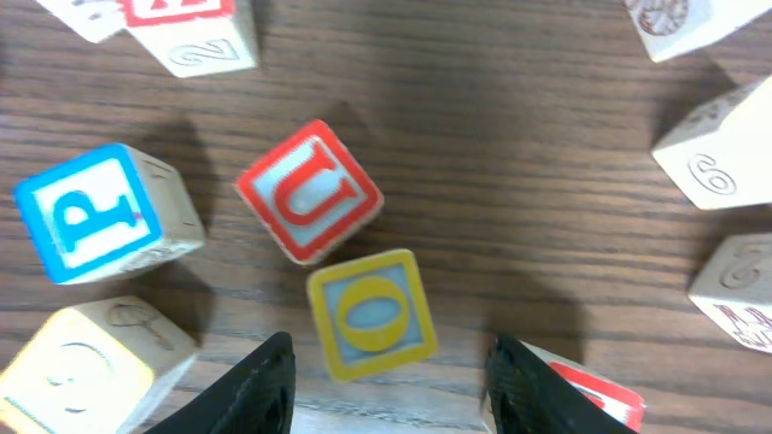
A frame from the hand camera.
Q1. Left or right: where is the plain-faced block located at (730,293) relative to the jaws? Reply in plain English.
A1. Right, no doubt.

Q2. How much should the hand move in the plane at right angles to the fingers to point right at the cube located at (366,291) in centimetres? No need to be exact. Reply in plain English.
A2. The move is 0cm left and 1cm up.

